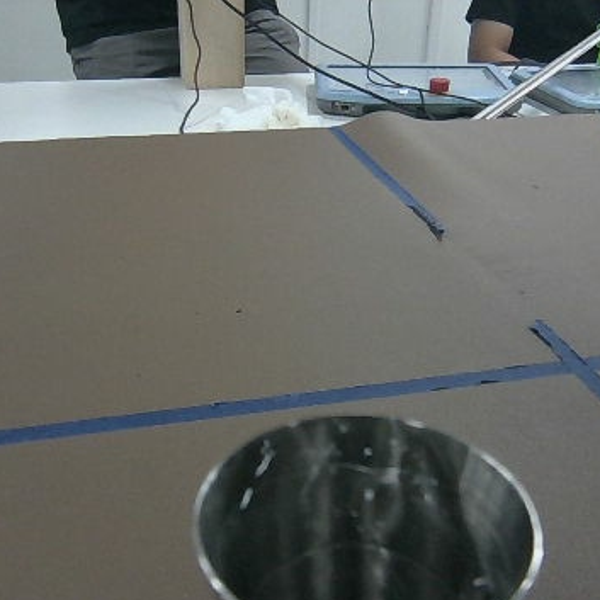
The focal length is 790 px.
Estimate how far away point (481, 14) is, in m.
1.798
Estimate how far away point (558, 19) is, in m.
1.775
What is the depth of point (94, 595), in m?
0.244
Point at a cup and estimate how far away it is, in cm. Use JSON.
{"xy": [367, 544], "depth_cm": 15.8}
